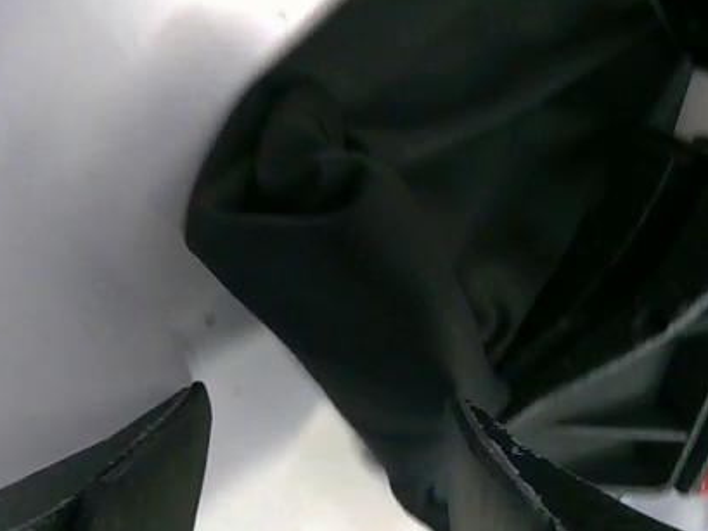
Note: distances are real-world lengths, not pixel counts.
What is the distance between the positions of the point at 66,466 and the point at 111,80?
0.211 ft

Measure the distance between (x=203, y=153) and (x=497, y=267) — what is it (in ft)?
0.34

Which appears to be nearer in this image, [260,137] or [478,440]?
[478,440]

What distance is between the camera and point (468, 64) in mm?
173

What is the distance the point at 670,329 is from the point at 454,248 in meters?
0.06

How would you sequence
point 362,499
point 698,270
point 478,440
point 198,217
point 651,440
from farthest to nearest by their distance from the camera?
point 362,499
point 651,440
point 698,270
point 198,217
point 478,440

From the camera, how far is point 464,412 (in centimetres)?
12.9

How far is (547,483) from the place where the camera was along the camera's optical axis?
0.09 metres

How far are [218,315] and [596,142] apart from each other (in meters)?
0.13

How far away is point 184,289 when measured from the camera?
0.469ft

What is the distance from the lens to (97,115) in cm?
11.8

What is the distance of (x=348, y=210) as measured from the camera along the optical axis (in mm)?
131

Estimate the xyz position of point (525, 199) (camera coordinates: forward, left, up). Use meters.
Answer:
(0.206, -0.051, 0.019)

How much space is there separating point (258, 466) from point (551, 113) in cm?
13.0

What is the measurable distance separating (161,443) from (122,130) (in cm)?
5.5

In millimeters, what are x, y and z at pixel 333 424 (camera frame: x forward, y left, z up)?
(197, 6, -47)

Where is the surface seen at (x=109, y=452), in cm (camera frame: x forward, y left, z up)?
(10.1, 3.7, -2.9)

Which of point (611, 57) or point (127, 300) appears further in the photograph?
point (611, 57)

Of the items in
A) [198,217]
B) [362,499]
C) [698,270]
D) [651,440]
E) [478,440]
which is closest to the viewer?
[478,440]

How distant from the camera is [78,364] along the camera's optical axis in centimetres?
13.1

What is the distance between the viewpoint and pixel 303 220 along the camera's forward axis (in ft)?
0.43

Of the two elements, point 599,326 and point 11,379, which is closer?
point 11,379

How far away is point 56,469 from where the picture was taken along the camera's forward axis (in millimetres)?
94
